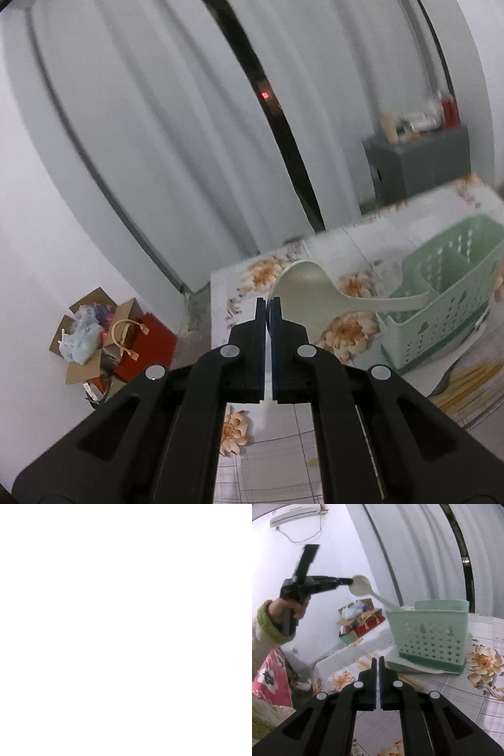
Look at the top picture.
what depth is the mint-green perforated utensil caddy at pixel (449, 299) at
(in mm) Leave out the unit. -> 160
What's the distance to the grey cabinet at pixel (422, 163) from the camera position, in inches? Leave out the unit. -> 33.3
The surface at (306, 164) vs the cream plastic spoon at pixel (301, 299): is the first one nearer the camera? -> No
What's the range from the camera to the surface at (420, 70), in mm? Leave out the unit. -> 825
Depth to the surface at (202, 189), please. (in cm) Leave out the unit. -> 113.6
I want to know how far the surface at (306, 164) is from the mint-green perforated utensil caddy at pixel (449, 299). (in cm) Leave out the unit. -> 103.1
